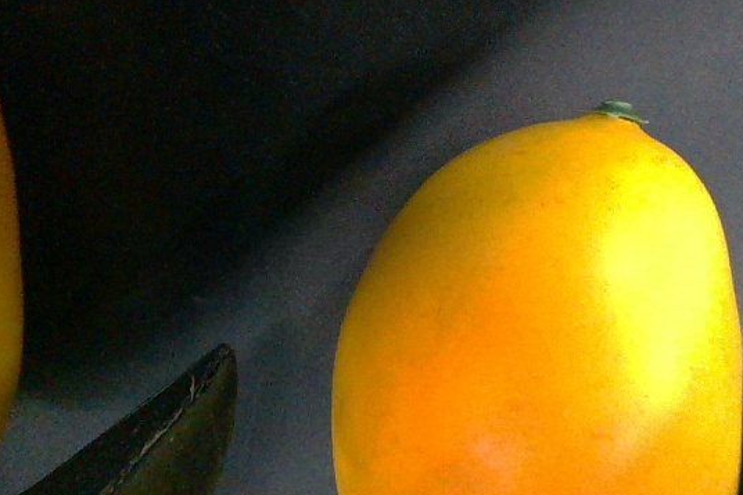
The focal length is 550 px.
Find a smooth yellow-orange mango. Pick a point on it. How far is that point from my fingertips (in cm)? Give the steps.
Where the fingertips would meet: at (461, 369), depth ~ 10.0 cm
Smooth yellow-orange mango: at (538, 370), depth ~ 6.4 cm
Forward = object depth - fingertip depth = 6.4 - 10.0 = -3.6 cm
Right of the fingertips ~ 0.6 cm
Down from the fingertips ~ -0.8 cm
Distance = sqrt(forward**2 + right**2 + down**2) = sqrt((-3.6)**2 + 0.6**2 + (-0.8)**2) = 3.7 cm
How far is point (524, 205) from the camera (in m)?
0.070
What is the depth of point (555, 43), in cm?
11.2
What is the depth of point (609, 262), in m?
0.066
